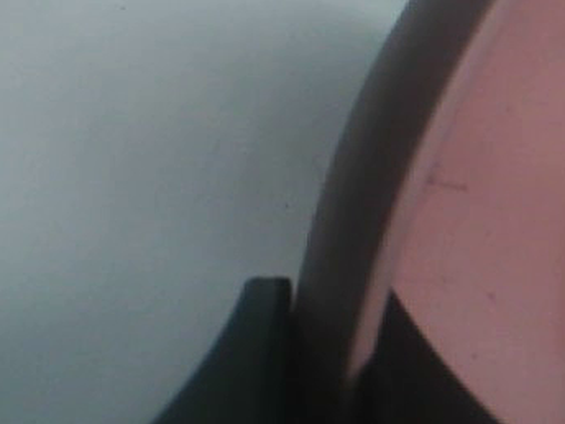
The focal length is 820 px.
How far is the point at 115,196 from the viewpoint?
0.870 feet

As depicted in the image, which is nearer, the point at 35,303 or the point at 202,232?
the point at 35,303

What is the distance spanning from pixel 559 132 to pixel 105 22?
6.02 inches

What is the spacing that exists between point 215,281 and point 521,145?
169 millimetres

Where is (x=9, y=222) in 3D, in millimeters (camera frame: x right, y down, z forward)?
(-80, 3, 248)

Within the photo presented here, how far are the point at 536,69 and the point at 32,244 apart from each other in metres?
0.17

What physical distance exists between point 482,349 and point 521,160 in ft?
0.11

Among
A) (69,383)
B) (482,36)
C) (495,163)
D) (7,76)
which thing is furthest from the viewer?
(69,383)

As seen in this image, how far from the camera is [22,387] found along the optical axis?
26.2cm

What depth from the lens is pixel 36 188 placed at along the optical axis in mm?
250

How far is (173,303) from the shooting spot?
0.29 m

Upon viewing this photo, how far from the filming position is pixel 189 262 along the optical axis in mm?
286

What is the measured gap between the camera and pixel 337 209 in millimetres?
101

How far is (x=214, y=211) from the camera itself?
28.7 centimetres

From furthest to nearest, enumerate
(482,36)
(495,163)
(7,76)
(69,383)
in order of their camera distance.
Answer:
(69,383) > (7,76) > (495,163) > (482,36)

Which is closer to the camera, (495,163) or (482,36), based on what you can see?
(482,36)

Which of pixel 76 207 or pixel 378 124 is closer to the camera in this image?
pixel 378 124

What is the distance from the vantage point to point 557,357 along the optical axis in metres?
0.16

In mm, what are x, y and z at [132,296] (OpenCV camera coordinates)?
(-49, 27, 276)

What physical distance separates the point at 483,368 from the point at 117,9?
0.536 feet

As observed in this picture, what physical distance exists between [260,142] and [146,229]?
0.167 feet

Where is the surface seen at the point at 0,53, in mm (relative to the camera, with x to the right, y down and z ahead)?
(-80, -45, 235)

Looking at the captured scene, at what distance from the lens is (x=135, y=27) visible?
0.26 metres
